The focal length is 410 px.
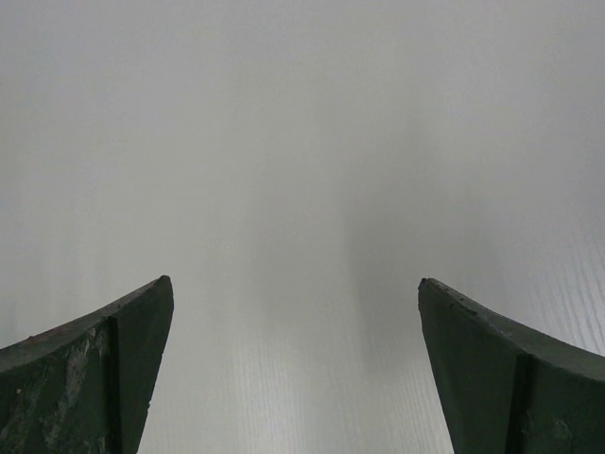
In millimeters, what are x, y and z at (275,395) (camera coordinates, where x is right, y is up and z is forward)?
(-18, -112, 270)

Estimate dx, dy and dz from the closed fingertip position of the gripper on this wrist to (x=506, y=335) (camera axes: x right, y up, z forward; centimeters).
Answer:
(4.9, -0.3, -5.8)

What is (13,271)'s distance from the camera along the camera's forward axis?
431mm

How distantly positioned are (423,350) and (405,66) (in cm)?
18.1

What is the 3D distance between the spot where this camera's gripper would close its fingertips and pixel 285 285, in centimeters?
13.4

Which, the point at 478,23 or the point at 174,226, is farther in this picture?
the point at 174,226

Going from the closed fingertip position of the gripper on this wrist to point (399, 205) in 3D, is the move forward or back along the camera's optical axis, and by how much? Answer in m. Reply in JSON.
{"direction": "forward", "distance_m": 0.107}

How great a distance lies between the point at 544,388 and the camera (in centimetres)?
7.2

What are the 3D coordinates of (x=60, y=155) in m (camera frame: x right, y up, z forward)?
(-0.256, 0.075, 0.430)

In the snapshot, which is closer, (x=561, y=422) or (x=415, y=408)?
(x=561, y=422)

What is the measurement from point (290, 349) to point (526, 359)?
207 millimetres

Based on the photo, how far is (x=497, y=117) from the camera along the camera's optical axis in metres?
0.24

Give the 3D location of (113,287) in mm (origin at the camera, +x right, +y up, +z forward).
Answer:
(-165, -53, 357)

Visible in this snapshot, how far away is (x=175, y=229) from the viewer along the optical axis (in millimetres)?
336

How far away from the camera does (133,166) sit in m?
0.37

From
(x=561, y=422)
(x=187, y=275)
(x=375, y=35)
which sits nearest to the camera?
(x=561, y=422)

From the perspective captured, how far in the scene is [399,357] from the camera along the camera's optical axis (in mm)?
239

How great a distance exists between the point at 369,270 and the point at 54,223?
33.4 cm

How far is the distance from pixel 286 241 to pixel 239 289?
5.1 cm

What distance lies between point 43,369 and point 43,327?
38.3 centimetres

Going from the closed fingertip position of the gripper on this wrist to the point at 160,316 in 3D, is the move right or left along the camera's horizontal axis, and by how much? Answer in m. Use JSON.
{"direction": "left", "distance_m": 0.044}

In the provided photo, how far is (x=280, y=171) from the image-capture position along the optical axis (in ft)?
0.98

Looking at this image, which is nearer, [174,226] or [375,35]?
[375,35]

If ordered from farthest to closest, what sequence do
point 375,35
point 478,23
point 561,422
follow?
point 375,35, point 478,23, point 561,422

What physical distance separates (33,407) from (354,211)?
0.714 feet

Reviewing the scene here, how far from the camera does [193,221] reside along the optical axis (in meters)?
0.33

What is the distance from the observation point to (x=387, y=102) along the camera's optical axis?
27.2cm
